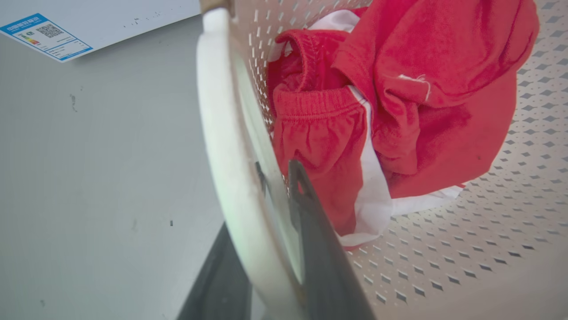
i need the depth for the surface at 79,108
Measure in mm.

454

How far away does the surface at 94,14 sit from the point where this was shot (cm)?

37.2

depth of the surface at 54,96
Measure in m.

0.456

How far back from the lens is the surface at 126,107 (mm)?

456

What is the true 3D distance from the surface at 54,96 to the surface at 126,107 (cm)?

17.5

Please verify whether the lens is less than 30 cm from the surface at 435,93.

Yes.

